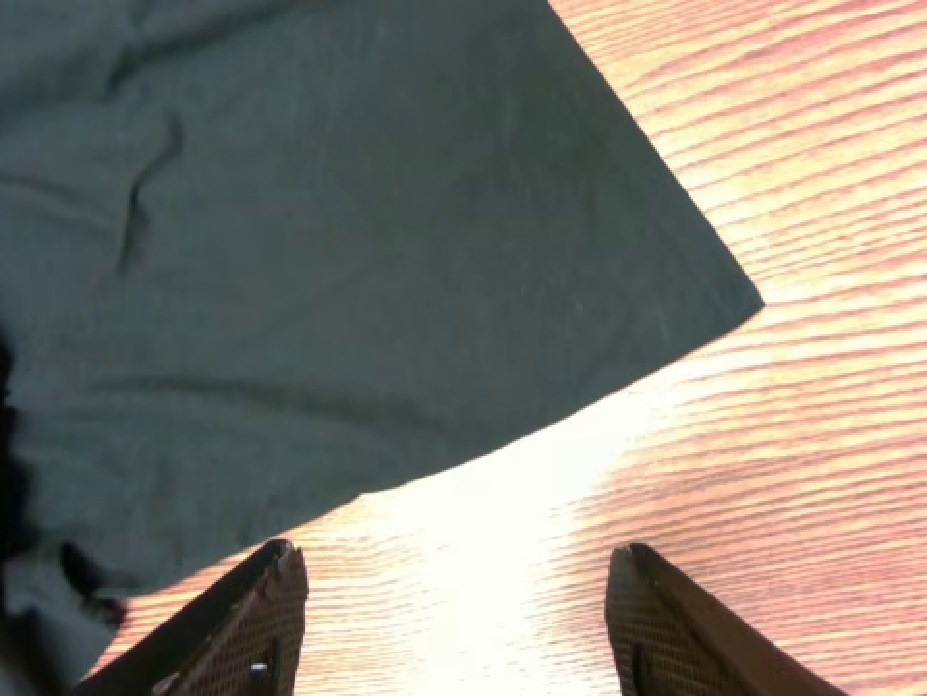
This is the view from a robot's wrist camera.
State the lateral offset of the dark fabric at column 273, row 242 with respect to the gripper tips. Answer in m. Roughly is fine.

0.10 metres to the left

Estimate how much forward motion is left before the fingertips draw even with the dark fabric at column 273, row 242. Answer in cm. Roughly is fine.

~25 centimetres

